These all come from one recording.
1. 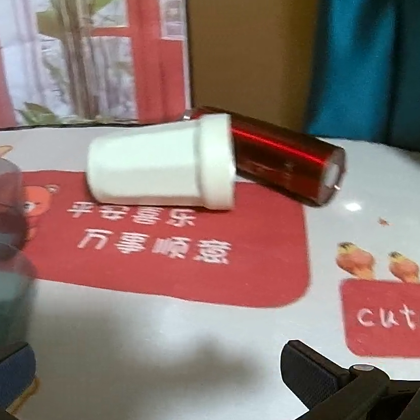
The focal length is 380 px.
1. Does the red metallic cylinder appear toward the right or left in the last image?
right
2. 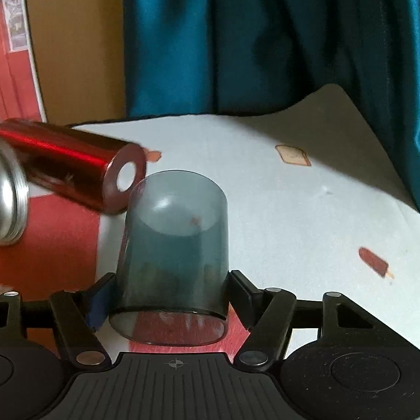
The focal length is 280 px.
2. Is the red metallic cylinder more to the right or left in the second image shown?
left
